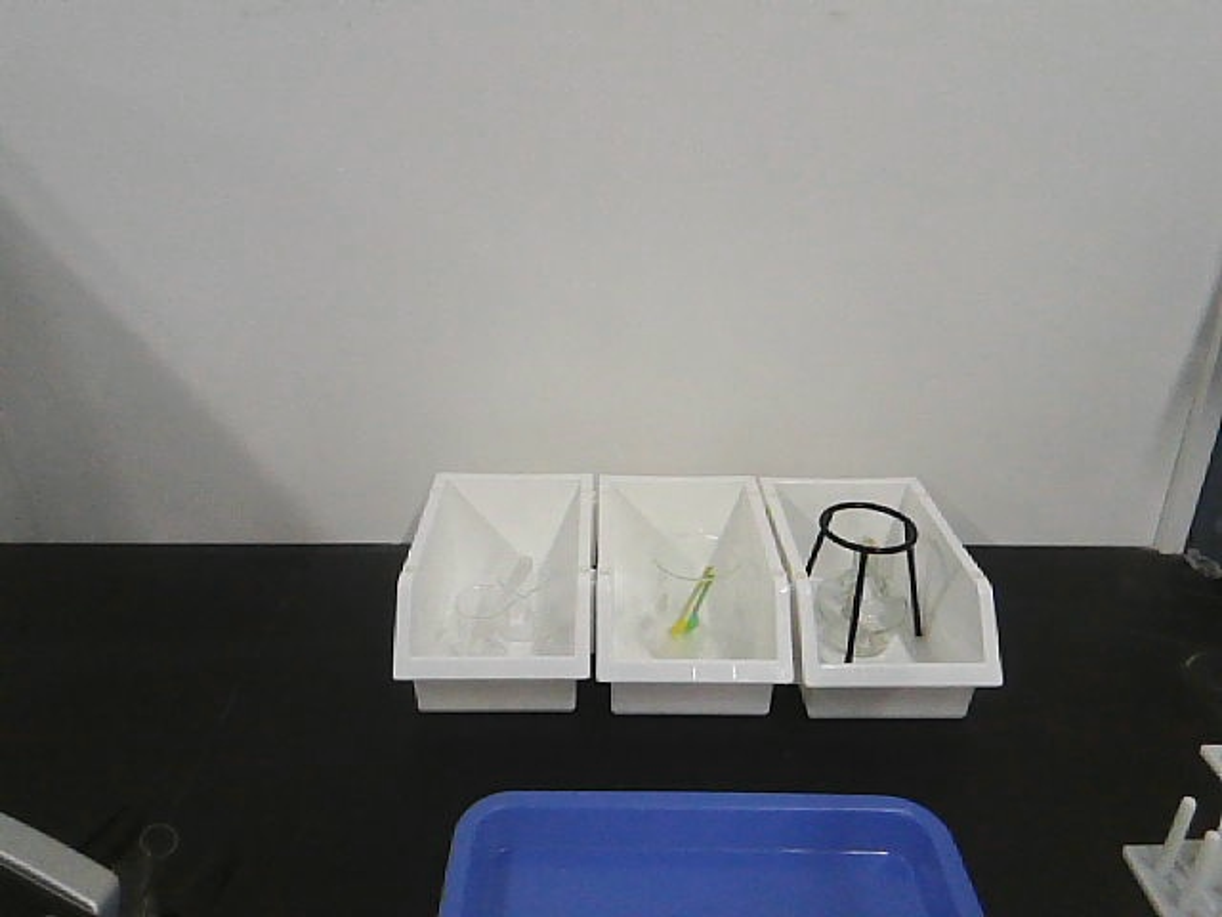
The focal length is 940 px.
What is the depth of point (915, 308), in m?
0.912
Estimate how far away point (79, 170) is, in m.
0.856
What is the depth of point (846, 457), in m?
0.969
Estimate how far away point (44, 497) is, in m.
0.990
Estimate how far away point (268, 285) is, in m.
0.906
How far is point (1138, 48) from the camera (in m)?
0.804
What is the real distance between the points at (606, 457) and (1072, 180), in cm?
51.2
